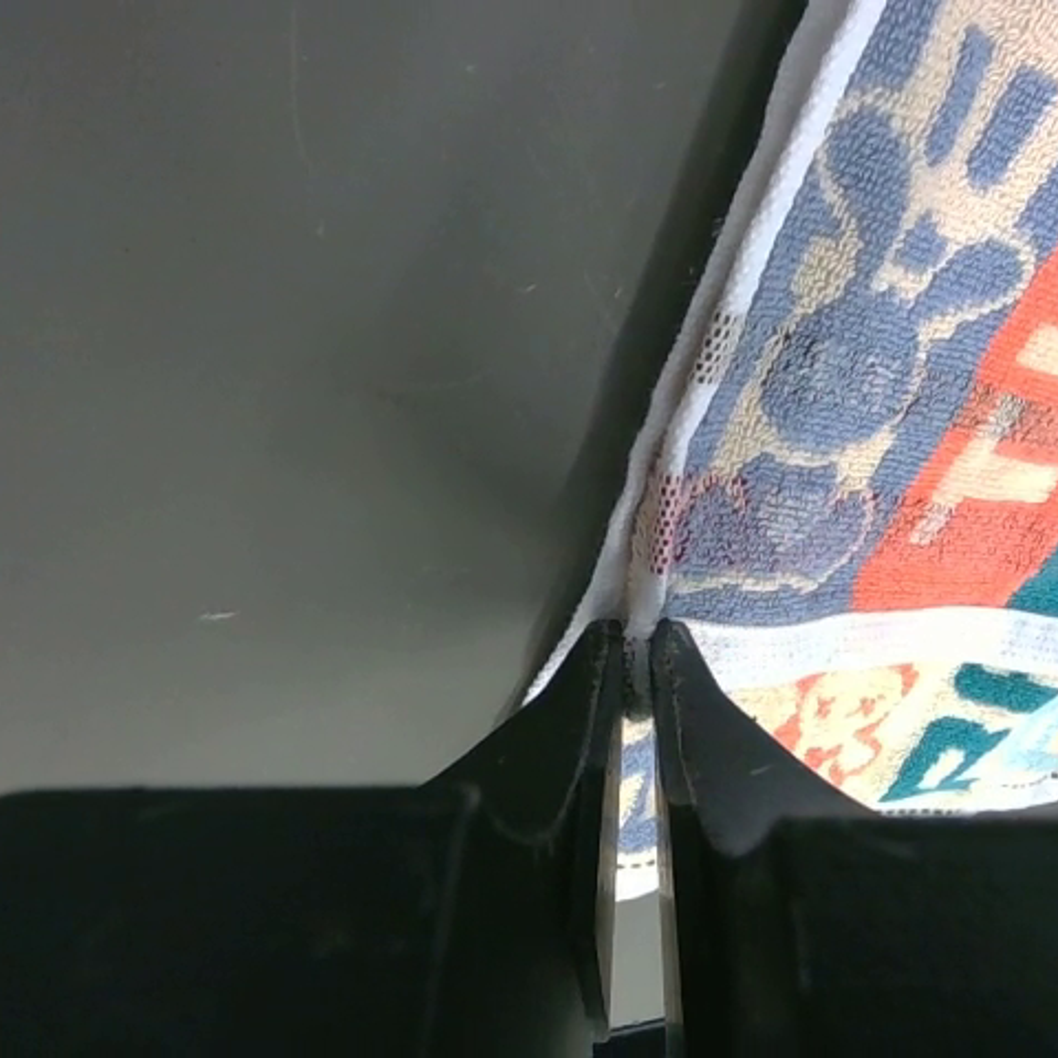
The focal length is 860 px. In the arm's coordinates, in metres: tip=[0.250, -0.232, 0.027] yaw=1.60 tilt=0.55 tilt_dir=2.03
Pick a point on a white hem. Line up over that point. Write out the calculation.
White hem: pixel (642, 596)
Where the gripper would land: (598, 592)
Error right in the image ≈ 0.003 m
Error up in the image ≈ 0.008 m
Image right, in the arm's axes = (cos(yaw), sin(yaw)) = (cos(1.60), sin(1.60)) = (-0.029, 1.000)
Image up, in the arm's axes = (-sin(yaw), cos(yaw)) = (-1.000, -0.029)
Move = error right × image right + error up × image up = 0.003 × (-0.029, 1.000) + 0.008 × (-1.000, -0.029) = (-0.008, 0.003) m
Target = tip + move = (0.250, -0.232) + (-0.008, 0.003) = (0.242, -0.229) m
Length of the move = √((-0.008)² + 0.003²) = 0.009 m
Lined up to begin with (within 0.02 m)? 0.009 < 0.02, so yes
